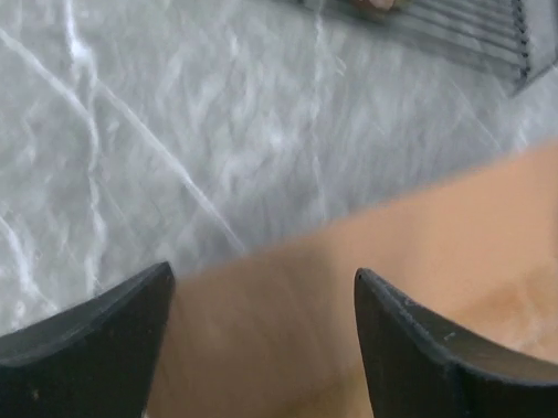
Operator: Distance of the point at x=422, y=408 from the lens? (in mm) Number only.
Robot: 78
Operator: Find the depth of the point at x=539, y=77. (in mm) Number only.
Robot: 411
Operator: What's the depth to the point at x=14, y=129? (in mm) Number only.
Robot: 254
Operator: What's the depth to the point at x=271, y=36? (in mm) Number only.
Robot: 331
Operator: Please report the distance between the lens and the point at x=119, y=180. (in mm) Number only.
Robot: 263
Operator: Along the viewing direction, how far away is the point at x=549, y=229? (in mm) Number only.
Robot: 212
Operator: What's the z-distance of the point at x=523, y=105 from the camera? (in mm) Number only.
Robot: 391
